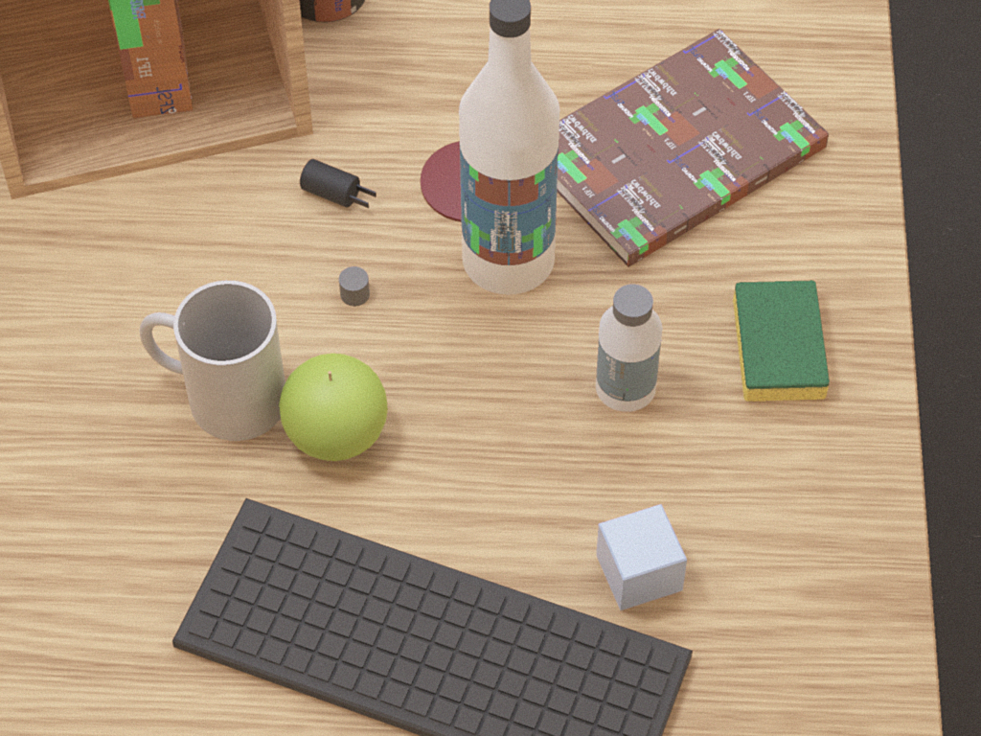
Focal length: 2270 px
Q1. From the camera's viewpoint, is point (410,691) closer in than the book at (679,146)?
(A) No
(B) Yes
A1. (B) Yes

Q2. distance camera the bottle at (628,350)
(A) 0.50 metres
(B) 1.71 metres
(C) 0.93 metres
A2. (B) 1.71 metres

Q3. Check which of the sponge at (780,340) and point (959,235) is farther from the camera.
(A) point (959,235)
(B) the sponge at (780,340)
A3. (A) point (959,235)

